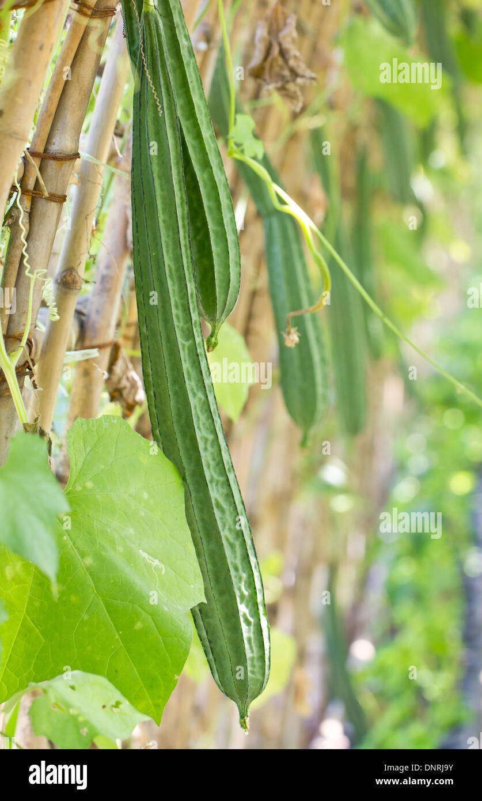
**Question:** Depth to the bamboo pole at pixel <82, 223>, please. No need to be exact.
**Answer:** 29 in

